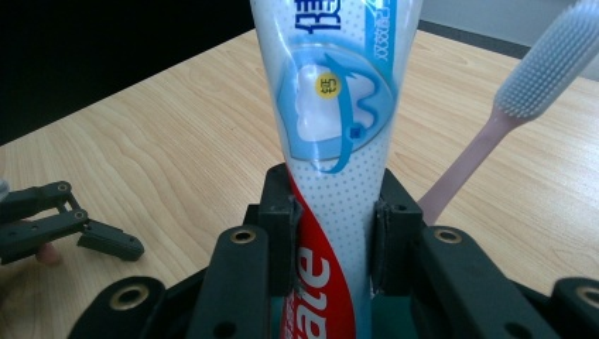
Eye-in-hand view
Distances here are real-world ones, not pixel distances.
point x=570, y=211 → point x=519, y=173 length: 4.1 cm.
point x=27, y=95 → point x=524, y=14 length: 164.1 cm.
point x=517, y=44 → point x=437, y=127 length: 140.2 cm.
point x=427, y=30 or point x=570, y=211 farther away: Point x=427, y=30.
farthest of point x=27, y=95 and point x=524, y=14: Point x=524, y=14.
